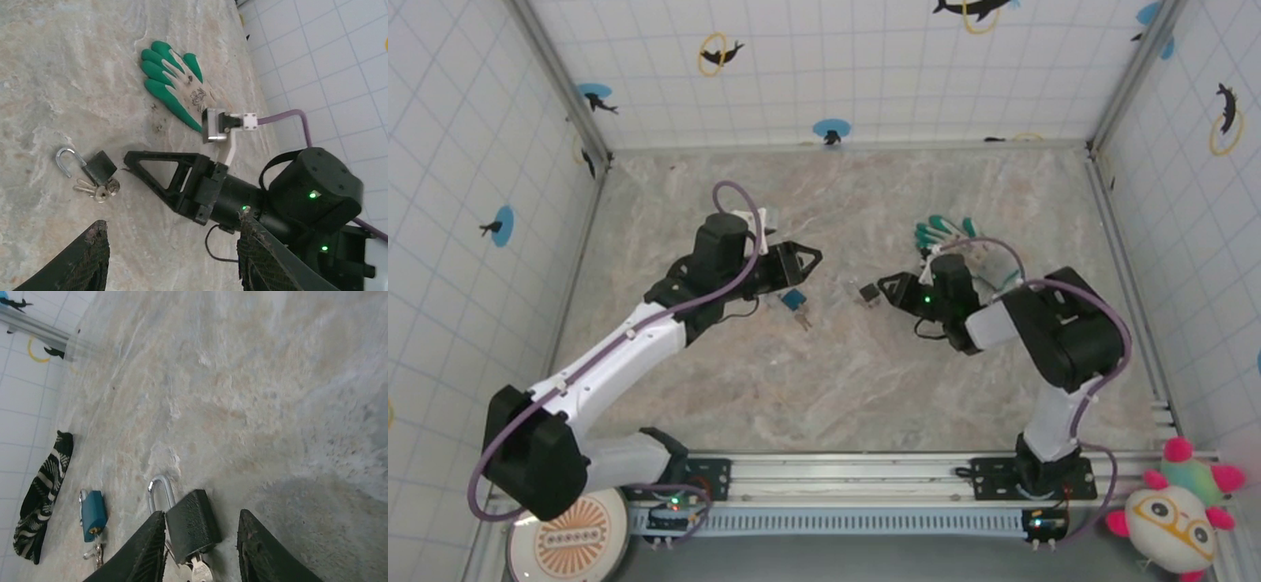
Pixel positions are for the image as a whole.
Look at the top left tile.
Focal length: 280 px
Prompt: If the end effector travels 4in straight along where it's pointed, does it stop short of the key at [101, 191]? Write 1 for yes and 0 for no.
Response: 1

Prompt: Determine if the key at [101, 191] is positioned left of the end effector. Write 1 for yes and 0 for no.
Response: 1

